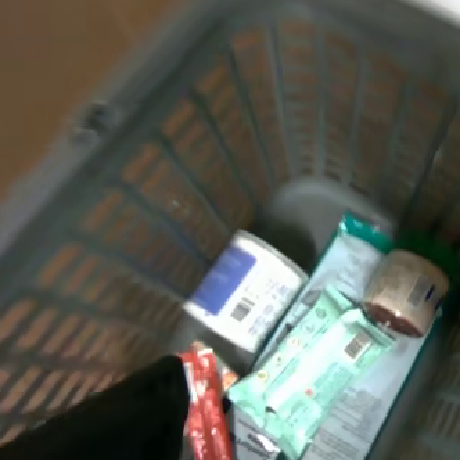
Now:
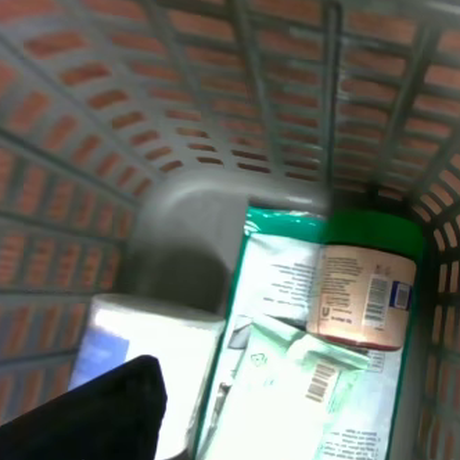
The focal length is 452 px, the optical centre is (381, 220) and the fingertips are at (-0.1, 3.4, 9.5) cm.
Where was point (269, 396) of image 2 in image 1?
[319, 340]
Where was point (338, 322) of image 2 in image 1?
[387, 297]
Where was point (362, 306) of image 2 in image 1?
[407, 292]
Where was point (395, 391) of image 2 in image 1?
[406, 375]
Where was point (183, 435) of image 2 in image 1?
[255, 341]
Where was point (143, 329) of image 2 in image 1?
[266, 255]
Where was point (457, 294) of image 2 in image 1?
out of view
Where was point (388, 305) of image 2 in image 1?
[424, 297]
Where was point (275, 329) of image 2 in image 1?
[337, 298]
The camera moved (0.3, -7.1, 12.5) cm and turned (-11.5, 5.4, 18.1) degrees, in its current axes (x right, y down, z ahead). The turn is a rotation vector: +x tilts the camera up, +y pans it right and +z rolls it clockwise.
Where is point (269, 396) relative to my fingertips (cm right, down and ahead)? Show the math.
Same point in image 1: (319, 340)
Lens distortion: small
Without the rotation = (319, 340) rotated by (11.5, -5.4, -18.1) degrees = (304, 268)
Disparity in y = 268 - 396 = -128 px
Pixels from centre = 268 - 220 = 48 px
Depth = (focal length · move down - pixels from centre · move ahead) / disparity = (452 · (-7.1) - 48 · 12.5) / (-128) = (-3209.2 - 600) / (-128) = -3809.2 / (-128) = 29.8 cm
Right of the camera = (x - centre x) · depth / focal length = (269 - 381) · 29.8 / 452 = -7.4 cm
Down from the camera = (y - centre y) · depth / focal length = (396 - 220) · 29.8 / 452 = 11.6 cm
Offset = (right, down, depth) - fingertips = (-7.4, 11.6, 29.8) - (-0.1, 3.4, 9.5) = (-7.3, 8.2, 20.3) cm
Between the fingers? no
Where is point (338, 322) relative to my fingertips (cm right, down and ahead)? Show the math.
Same point in image 1: (387, 297)
Lens distortion: small
Without the rotation = (387, 297) rotated by (11.5, -5.4, -18.1) degrees = (354, 208)
Disparity in y = 208 - 322 = -114 px
Pixels from centre = 208 - 220 = -12 px
Depth = (focal length · move down - pixels from centre · move ahead) / disparity = (452 · (-7.1) - (-12) · 12.5) / (-114) = (-3209.2 - (-150)) / (-114) = -3059.2 / (-114) = 26.8 cm
Right of the camera = (x - centre x) · depth / focal length = (338 - 381) · 26.8 / 452 = -2.5 cm
Down from the camera = (y - centre y) · depth / focal length = (322 - 220) · 26.8 / 452 = 6.0 cm
Offset = (right, down, depth) - fingertips = (-2.5, 6.0, 26.8) - (-0.1, 3.4, 9.5) = (-2.4, 2.6, 17.3) cm
Between the fingers? no
